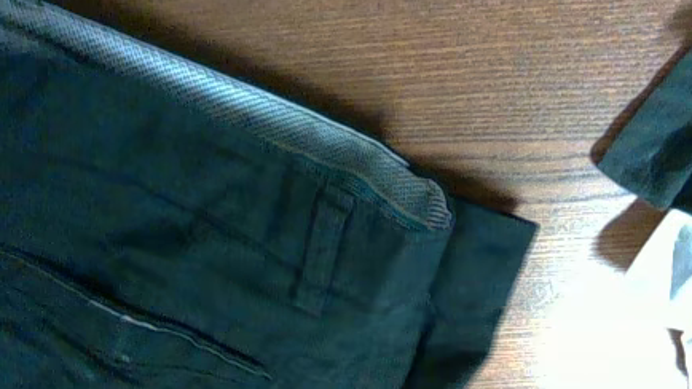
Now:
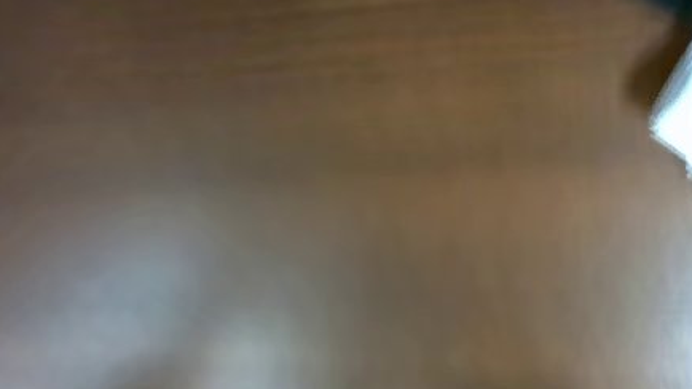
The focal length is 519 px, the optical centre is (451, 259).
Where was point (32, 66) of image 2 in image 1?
out of view
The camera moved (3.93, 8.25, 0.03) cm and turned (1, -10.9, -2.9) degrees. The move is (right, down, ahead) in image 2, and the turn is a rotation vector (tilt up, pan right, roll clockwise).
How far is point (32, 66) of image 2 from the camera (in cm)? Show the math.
In image 1: out of view, so can't triangulate
Depth by eye ≈ 28.9 cm
